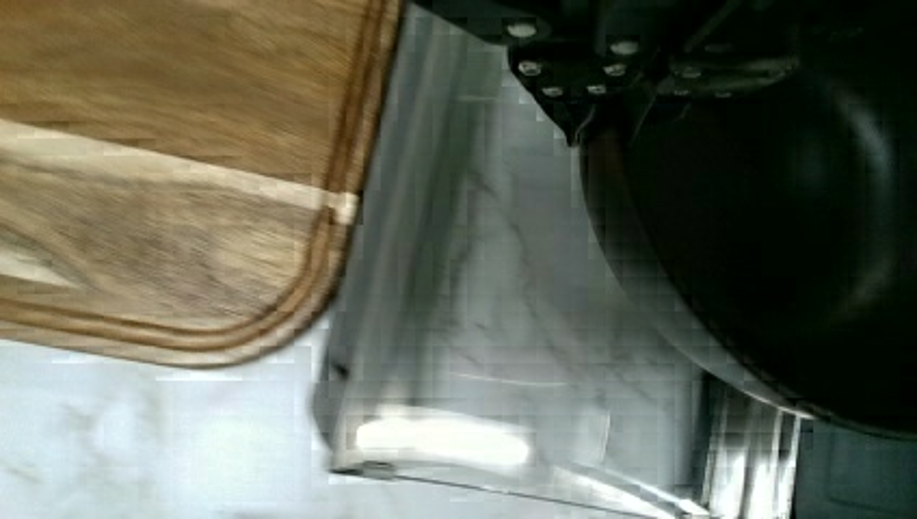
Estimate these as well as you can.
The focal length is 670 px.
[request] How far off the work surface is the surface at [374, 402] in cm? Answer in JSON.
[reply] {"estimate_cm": 5.4}
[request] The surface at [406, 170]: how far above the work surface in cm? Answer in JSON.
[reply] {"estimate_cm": 2.8}
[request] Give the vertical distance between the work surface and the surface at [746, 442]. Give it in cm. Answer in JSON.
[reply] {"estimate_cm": 4.4}
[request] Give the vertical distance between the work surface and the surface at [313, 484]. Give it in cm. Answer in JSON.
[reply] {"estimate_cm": 0.0}
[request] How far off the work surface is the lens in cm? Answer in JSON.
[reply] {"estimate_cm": 31.3}
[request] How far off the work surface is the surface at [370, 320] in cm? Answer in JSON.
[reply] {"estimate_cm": 5.6}
